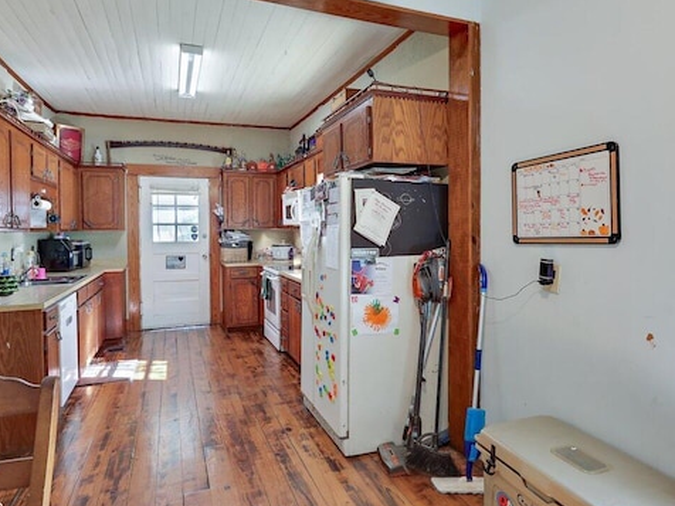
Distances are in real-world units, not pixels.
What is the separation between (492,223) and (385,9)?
1272 mm

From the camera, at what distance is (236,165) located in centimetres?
580

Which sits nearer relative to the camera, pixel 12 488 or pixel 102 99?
pixel 12 488

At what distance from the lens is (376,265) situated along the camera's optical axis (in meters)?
2.48

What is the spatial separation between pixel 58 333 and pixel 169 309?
9.36 feet

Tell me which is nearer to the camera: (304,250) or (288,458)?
(288,458)

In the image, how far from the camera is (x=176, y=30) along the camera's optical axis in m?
3.01

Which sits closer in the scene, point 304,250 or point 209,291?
point 304,250

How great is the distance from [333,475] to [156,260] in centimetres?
425

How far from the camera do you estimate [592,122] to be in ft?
5.63

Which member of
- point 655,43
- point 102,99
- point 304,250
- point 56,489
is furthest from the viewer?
point 102,99

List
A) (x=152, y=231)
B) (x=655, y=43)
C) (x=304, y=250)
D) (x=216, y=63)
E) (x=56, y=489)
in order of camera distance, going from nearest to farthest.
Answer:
(x=655, y=43) < (x=56, y=489) < (x=304, y=250) < (x=216, y=63) < (x=152, y=231)

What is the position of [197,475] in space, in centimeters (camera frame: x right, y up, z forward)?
(-76, -120, 233)

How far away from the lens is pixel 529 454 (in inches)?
63.8

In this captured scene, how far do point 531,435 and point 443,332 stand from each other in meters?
0.90

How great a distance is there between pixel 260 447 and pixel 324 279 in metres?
1.09

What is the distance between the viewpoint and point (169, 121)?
557cm

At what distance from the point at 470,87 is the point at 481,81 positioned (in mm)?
71

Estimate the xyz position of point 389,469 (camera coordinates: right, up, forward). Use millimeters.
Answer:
(283, -1184, 2357)

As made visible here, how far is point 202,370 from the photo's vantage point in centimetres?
398

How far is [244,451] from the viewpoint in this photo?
101 inches

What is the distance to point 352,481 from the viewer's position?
2283 mm

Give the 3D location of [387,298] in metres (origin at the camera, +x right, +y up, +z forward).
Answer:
(0.30, -0.27, 2.52)
